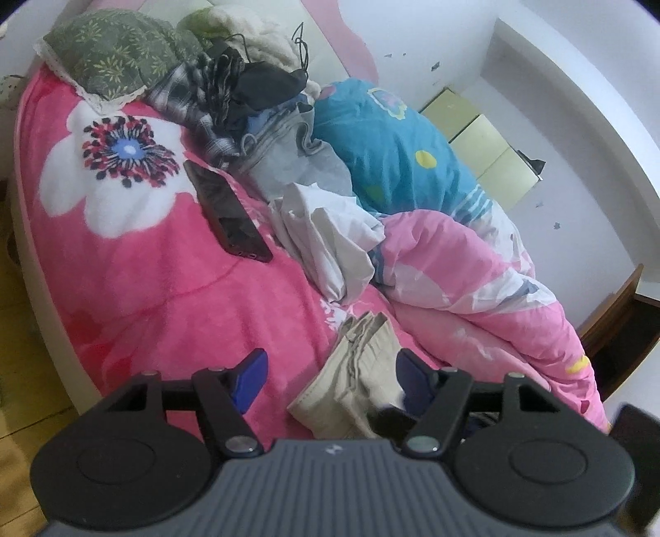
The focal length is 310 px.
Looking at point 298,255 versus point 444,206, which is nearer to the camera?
point 298,255

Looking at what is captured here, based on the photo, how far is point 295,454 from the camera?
2.28 inches

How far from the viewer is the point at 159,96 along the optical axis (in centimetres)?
35.6

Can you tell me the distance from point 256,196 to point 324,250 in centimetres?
15.7

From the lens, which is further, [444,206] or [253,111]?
[444,206]

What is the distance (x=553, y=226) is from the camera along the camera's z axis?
87.52 inches

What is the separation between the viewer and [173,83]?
0.368 metres

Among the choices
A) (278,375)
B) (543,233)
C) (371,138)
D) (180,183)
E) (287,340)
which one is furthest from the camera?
(543,233)

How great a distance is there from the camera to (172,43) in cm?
36.6

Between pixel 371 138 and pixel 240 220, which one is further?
pixel 371 138

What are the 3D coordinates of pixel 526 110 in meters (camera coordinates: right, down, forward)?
(1.855, -1.637, 2.149)

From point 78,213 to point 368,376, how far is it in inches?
11.31

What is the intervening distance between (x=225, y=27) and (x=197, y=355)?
2.202ft

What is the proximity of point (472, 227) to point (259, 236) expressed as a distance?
55.1 cm

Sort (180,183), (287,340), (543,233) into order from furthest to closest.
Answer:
(543,233), (180,183), (287,340)

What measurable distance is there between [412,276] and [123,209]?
48.9 cm

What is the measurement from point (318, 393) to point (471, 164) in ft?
7.896

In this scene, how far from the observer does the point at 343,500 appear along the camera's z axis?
0.146 feet

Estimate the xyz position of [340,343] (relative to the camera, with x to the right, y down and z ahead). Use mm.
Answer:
(8, 54, 272)

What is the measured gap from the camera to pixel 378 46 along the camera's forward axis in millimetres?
1262

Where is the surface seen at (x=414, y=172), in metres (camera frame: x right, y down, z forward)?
(0.188, -0.252, 0.656)

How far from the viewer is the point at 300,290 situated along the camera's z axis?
0.331m

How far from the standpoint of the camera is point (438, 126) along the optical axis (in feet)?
7.071
